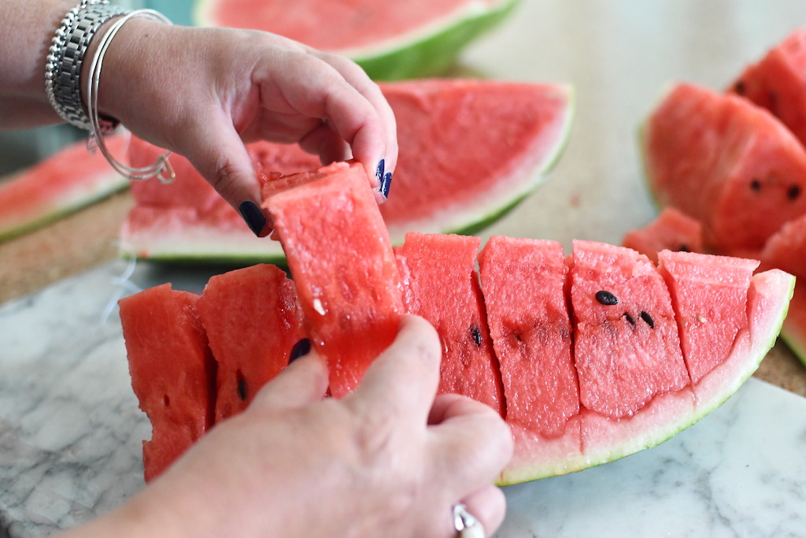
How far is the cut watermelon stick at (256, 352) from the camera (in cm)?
53.6
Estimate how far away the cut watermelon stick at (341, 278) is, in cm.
50.7
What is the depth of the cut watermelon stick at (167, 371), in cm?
54.1
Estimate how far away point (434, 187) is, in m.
0.692
